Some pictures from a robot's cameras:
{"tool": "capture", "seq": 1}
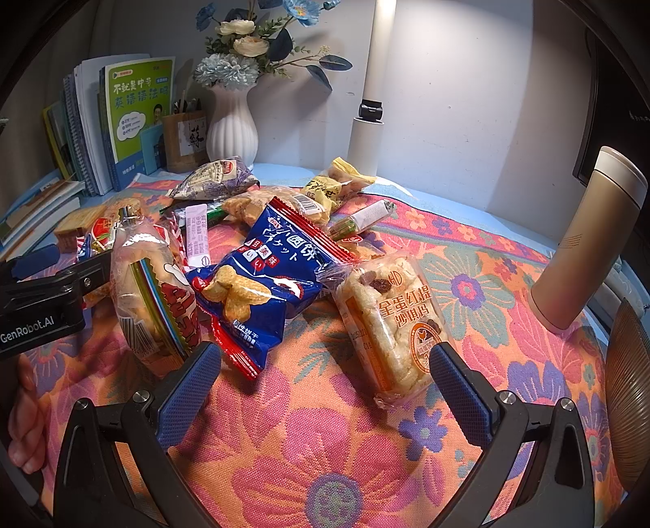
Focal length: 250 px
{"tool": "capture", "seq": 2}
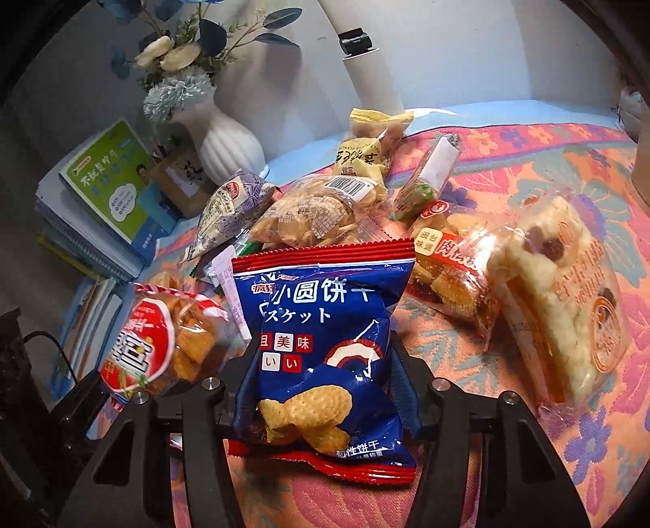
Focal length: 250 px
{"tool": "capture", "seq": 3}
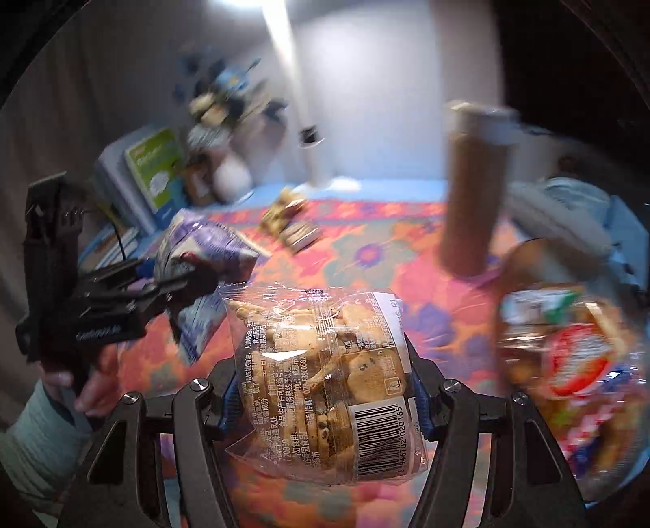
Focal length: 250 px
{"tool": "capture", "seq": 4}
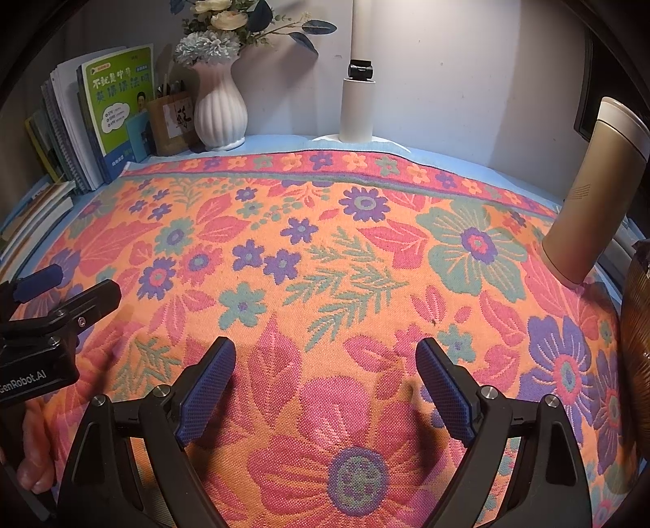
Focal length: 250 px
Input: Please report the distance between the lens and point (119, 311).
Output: roughly 14.2 centimetres
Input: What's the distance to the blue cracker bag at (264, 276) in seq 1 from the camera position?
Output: roughly 15.1 centimetres
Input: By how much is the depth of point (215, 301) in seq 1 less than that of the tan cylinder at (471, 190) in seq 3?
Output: 5.3 centimetres
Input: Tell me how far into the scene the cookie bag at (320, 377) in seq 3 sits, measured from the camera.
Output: roughly 8.7 centimetres
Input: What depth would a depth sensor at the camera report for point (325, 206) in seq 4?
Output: roughly 22.8 centimetres
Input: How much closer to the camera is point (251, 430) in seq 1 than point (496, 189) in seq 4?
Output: 15.3 centimetres
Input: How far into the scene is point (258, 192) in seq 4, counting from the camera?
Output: roughly 24.6 centimetres
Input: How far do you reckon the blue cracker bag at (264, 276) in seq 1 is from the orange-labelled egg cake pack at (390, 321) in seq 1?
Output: roughly 7.9 centimetres
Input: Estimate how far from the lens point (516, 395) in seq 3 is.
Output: roughly 6.2 centimetres
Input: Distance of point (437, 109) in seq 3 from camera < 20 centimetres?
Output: no
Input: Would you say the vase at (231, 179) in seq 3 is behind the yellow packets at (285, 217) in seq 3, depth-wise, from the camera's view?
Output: yes
